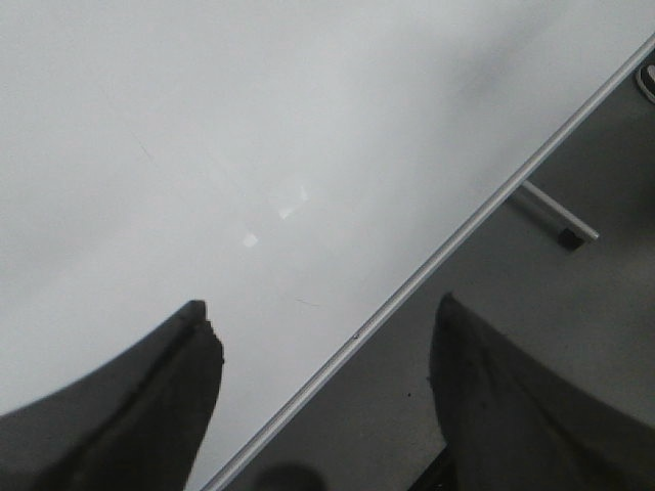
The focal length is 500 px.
(1) the depth at point x=71, y=76 in cm?
Solution: 25.3cm.
(2) What depth does the camera see point x=150, y=267 at in cm?
Solution: Roughly 31.1cm.
(3) how far away is point x=443, y=151 from the camera in this shot
Give it in cm.
Solution: About 43.8cm.
(4) Of point x=409, y=396 and point x=319, y=201, which lies nearer to the camera?
Solution: That would be point x=319, y=201.
